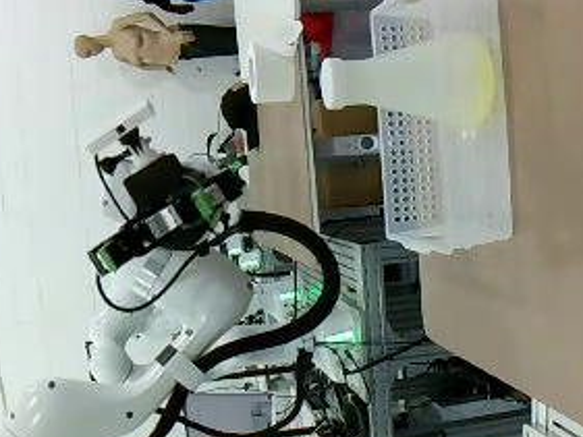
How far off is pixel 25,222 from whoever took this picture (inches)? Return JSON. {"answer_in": 179.6}
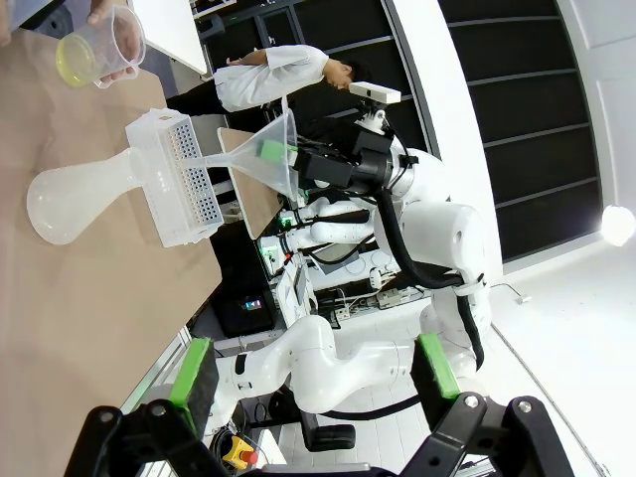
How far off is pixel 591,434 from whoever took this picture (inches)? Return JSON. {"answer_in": 75.7}
